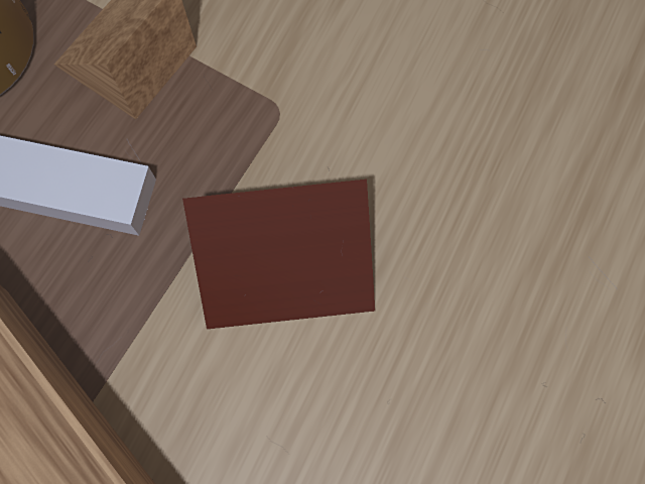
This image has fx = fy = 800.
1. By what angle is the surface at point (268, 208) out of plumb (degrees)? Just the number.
45
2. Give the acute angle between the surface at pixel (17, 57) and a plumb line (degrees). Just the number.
0
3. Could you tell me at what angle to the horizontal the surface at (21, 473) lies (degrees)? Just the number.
0
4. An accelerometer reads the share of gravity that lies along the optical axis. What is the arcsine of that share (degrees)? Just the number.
73
